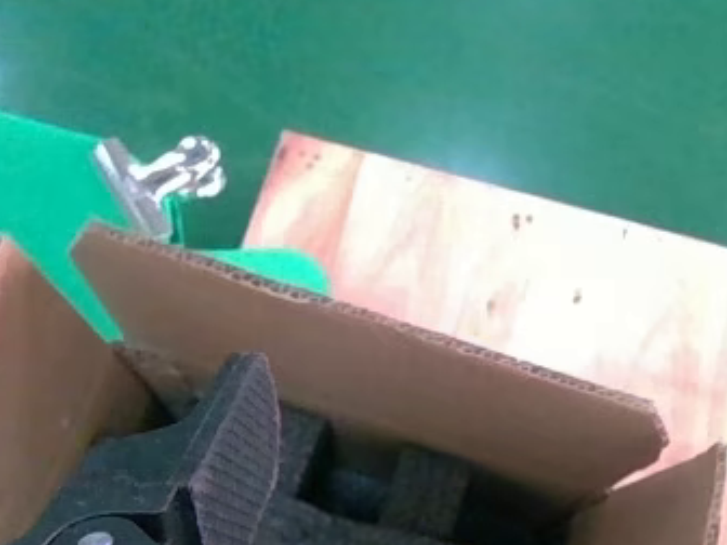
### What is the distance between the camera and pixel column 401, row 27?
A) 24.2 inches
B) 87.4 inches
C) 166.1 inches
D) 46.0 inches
A

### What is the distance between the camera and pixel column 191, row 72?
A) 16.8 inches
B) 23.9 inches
B

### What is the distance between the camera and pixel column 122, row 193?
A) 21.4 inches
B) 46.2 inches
A

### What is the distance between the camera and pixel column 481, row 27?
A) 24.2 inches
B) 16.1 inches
A

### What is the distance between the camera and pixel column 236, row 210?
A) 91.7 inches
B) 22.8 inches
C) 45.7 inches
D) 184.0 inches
B

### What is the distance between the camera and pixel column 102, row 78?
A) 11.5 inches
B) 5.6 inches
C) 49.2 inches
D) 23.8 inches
D

